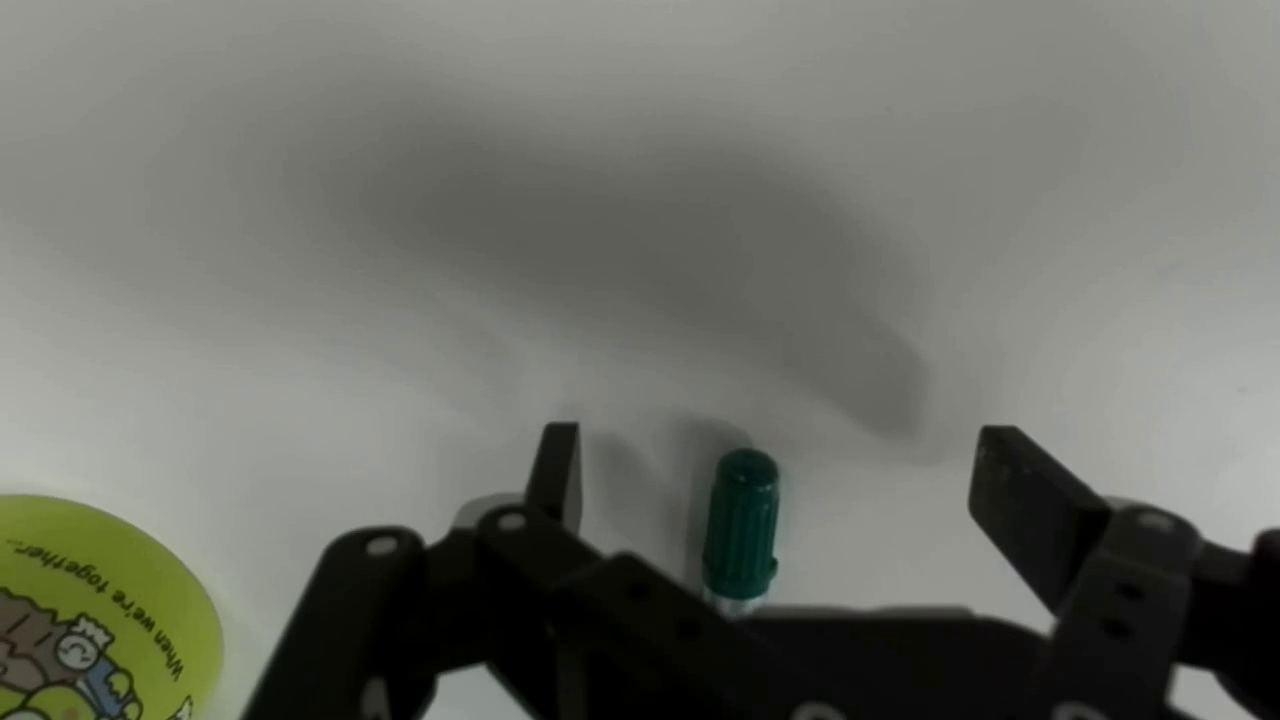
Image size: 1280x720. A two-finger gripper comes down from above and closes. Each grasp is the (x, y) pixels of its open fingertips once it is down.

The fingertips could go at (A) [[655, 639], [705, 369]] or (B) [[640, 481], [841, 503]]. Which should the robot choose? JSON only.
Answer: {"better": "B", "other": "slips"}

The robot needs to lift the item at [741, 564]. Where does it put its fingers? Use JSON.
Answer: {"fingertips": [[655, 520], [818, 510]]}

